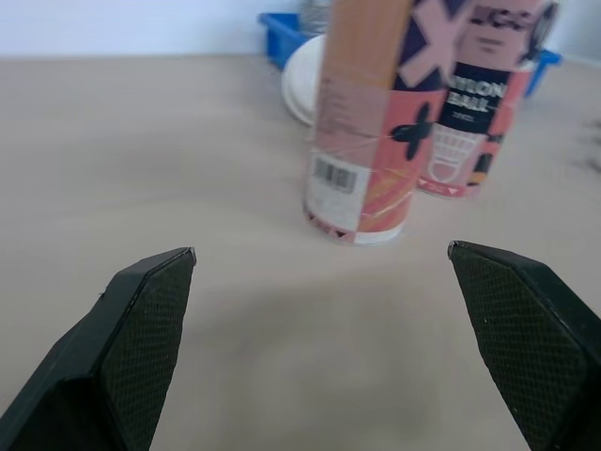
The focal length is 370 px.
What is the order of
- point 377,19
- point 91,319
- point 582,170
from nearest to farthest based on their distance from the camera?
1. point 91,319
2. point 377,19
3. point 582,170

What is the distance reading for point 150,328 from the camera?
0.073 m

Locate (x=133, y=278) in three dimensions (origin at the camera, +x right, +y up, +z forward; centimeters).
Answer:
(-3.4, -1.1, 7.4)

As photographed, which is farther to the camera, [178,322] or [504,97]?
[504,97]

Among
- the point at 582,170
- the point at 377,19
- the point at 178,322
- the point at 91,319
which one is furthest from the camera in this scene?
the point at 582,170

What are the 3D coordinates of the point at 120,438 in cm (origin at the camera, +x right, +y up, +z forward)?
(-3.0, -3.6, 6.1)

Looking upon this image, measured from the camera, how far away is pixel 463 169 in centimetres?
26.3

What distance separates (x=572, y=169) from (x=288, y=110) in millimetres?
280

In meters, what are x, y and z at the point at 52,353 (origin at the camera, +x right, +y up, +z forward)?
(-0.041, -0.021, 0.060)

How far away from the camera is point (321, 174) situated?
0.663ft

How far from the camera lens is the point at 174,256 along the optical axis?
9.1 cm

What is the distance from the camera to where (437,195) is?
0.278 meters

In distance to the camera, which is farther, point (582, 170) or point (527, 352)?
point (582, 170)

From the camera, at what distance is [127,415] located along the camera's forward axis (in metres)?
0.063

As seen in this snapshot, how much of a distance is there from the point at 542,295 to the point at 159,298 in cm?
7.5

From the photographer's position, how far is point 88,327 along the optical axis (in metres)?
0.063

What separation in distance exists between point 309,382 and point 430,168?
188mm

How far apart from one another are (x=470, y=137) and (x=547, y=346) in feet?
0.693

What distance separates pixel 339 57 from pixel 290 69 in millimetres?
210

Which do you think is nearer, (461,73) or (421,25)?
(421,25)

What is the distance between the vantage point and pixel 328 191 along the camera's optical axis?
0.669 ft

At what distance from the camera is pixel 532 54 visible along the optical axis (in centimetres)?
21.8

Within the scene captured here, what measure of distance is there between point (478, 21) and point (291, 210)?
0.520 feet
